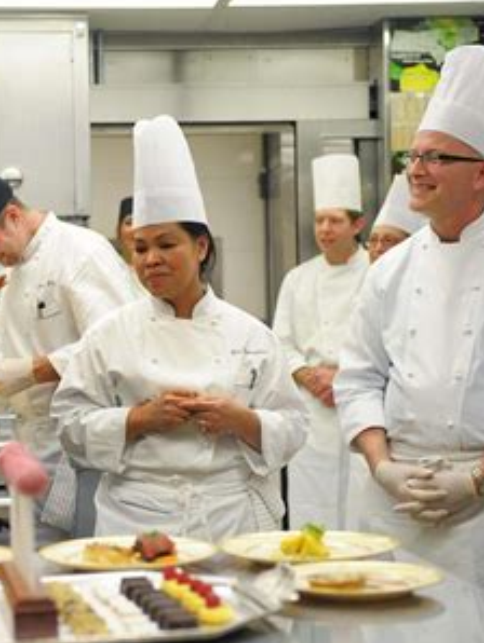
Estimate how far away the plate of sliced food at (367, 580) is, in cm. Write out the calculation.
Endpoints: (294, 579), (441, 579)
Real size ≈ 19.3 cm
Apparent size = 441 - 294 = 147 px
Focal length ≈ 1210 px
Depth = focal length × real size / apparent size = 1210 × 19.3 / 147 = 158.9 cm
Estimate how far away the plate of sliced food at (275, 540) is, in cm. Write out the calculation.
Endpoints: (221, 551), (392, 541)
Real size ≈ 25.7 cm
Apparent size = √((392 - 221)² + (551 - 541)²) = 171 px
Depth = focal length × real size / apparent size = 1210 × 25.7 / 171 = 181.9 cm
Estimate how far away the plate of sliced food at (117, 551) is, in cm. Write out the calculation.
Endpoints: (40, 556), (215, 548)
Real size ≈ 26.0 cm
Apparent size = √((215 - 40)² + (556 - 548)²) = 175 px
Depth = focal length × real size / apparent size = 1210 × 26.0 / 175 = 179.8 cm
